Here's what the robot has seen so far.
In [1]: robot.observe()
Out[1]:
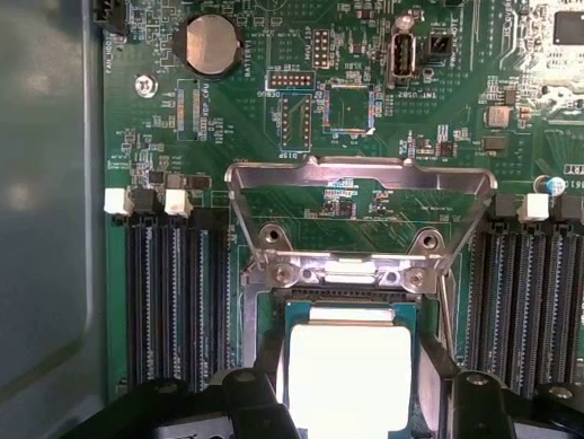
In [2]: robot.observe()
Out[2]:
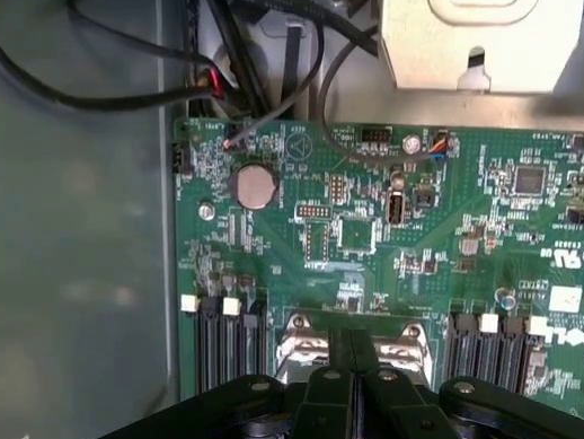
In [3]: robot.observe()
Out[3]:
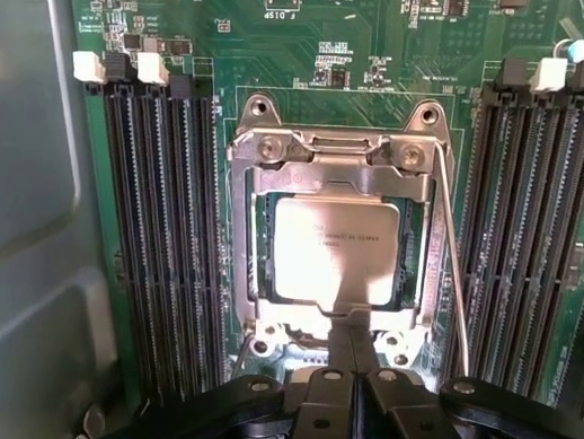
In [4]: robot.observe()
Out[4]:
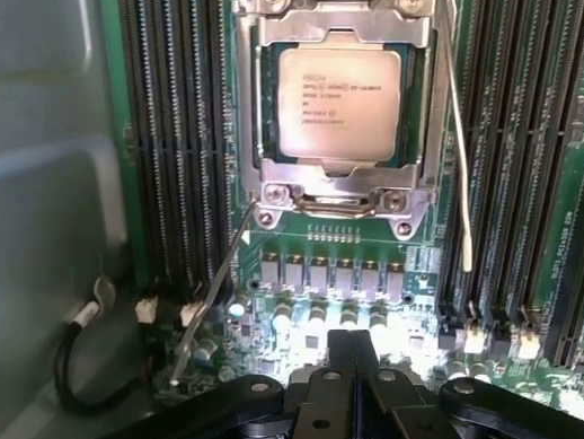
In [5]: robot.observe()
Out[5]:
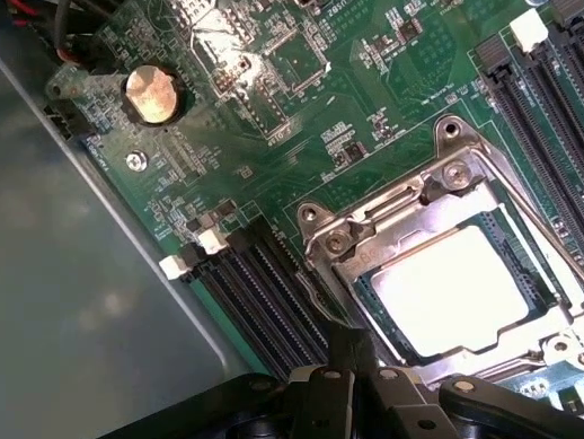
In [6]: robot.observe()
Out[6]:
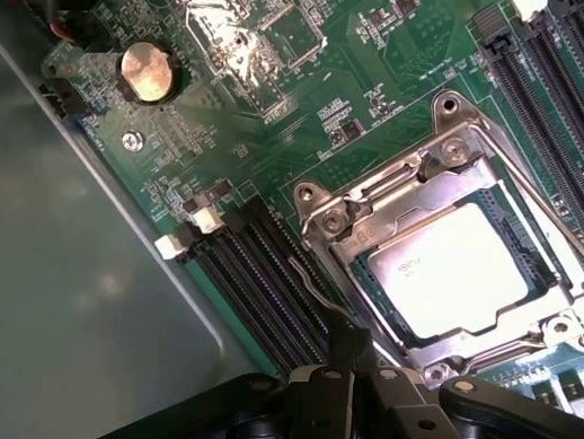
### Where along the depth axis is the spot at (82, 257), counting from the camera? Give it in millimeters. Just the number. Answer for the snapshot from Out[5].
155

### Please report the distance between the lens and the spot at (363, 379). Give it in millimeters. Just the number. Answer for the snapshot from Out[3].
114

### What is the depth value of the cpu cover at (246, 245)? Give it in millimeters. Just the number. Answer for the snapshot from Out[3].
163

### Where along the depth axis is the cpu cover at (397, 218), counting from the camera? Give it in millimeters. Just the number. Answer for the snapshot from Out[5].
145

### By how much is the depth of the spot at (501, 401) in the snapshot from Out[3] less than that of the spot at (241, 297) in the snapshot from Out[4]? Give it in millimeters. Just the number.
104

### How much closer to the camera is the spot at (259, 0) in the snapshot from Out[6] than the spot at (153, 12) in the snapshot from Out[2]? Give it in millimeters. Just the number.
49

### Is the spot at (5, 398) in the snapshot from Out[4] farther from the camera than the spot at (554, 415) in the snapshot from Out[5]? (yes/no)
yes

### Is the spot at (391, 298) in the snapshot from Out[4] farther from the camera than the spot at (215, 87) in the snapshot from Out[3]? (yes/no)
yes

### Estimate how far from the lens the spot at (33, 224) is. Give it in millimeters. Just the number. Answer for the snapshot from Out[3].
142

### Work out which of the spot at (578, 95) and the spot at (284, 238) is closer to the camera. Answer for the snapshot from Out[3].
spot at (578, 95)

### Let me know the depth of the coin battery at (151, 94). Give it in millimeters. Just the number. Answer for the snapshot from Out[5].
156

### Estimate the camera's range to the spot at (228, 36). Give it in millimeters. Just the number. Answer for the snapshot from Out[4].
161

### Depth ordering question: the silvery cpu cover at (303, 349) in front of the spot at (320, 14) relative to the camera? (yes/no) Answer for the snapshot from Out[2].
no

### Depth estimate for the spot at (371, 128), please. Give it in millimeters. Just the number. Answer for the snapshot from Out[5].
144

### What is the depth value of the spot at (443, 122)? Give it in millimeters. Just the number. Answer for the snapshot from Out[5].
137

